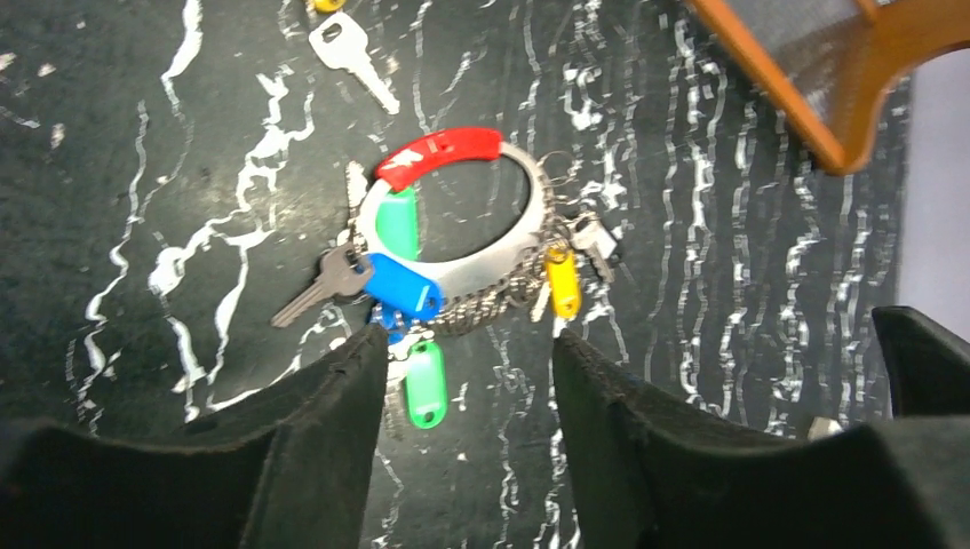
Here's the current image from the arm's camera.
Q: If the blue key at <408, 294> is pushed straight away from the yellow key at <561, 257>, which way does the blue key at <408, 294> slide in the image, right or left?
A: left
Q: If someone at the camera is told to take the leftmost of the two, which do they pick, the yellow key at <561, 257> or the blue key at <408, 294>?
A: the blue key
